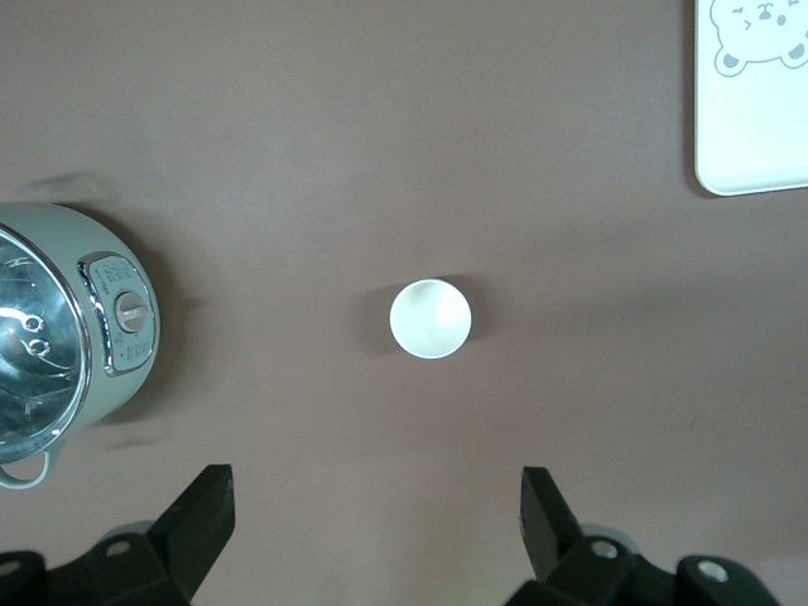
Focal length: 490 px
what's the side-to-side gap from the fingers to the white cup
[A] left 3.3 centimetres
[B] right 3.3 centimetres
B

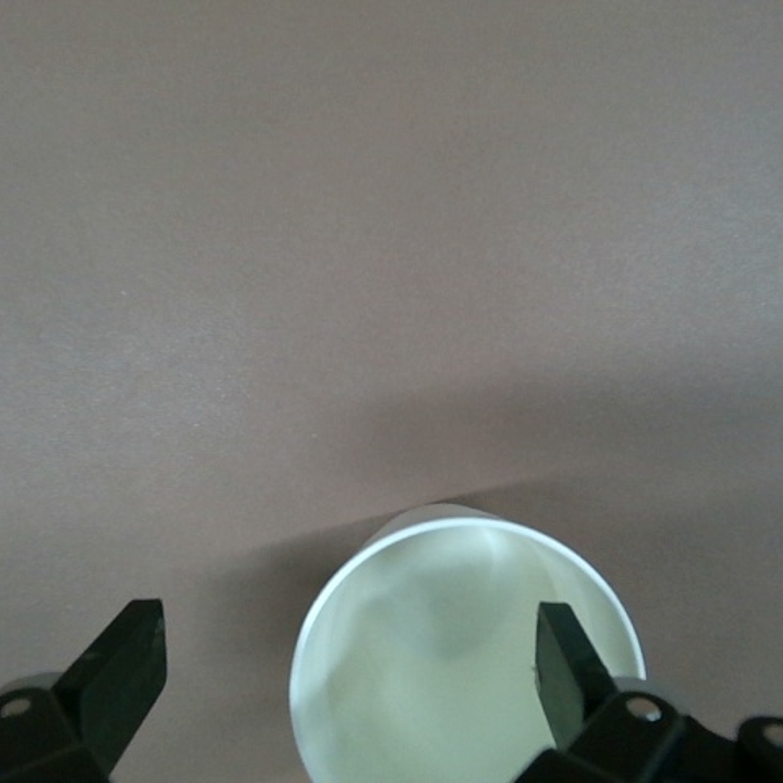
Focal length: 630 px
what's the side-to-side gap from the fingers to the white plastic cup
In cm, please.
Right 1.7 centimetres

